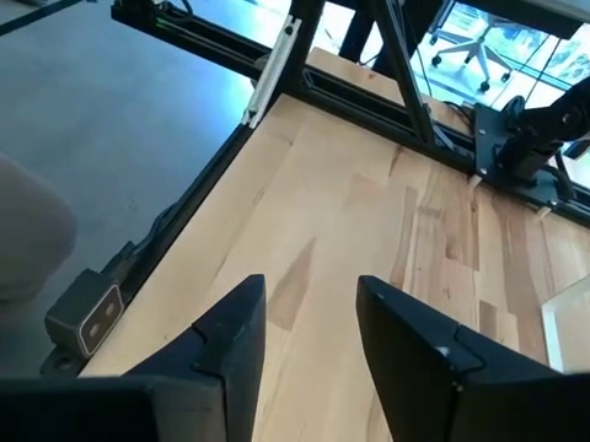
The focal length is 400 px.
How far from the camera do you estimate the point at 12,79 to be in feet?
5.34

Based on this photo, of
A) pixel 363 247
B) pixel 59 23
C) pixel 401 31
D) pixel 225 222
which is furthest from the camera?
pixel 59 23

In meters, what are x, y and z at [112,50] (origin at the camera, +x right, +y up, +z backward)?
(-0.914, 0.852, -1.953)

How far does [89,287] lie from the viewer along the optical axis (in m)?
0.27

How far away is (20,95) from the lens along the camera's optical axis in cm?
158.4

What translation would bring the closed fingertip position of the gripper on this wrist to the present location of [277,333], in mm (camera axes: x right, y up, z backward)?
(-22, -80, -240)

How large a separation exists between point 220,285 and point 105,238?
106.4 centimetres

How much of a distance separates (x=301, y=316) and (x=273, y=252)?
0.238 ft

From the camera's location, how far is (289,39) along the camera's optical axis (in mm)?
519

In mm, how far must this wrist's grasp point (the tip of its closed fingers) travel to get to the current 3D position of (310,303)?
275

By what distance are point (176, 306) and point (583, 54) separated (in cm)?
356.7

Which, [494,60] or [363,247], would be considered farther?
[494,60]

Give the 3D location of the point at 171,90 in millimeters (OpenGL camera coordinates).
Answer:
(-588, 622, -1871)

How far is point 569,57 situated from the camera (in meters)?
2.95

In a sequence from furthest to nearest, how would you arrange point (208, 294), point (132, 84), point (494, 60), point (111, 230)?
1. point (494, 60)
2. point (132, 84)
3. point (111, 230)
4. point (208, 294)

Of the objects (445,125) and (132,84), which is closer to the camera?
(445,125)

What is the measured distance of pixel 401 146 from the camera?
0.59 meters

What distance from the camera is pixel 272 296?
1.217ft

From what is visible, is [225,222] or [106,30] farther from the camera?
[106,30]

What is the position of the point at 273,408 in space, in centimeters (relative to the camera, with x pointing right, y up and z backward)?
(-1.7, -14.5, -30.7)

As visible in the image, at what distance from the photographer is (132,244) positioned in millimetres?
320

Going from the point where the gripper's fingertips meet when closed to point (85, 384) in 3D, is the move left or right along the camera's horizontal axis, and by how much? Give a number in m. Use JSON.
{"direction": "left", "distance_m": 0.025}

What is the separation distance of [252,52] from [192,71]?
157.6cm

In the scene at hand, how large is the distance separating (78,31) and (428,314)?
2.42 m

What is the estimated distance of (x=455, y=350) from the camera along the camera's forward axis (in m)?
0.07

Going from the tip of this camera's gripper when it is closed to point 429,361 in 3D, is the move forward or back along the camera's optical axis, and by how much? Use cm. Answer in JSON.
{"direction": "back", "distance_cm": 4.3}

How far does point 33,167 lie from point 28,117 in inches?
11.34
